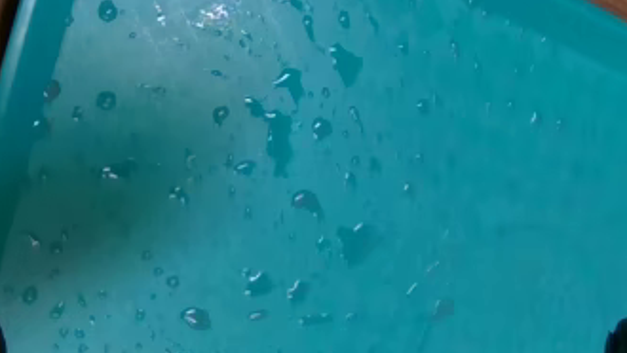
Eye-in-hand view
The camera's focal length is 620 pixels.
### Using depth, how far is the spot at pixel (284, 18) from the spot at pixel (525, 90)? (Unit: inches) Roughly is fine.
5 inches.

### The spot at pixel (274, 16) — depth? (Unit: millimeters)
196 millimeters.

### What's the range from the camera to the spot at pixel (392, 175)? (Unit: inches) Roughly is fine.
9 inches.

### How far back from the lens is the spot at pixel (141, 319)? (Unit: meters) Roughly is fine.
0.20 meters.

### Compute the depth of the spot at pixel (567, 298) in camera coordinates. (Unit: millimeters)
305 millimeters.

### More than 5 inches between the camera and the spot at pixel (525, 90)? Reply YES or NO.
YES.

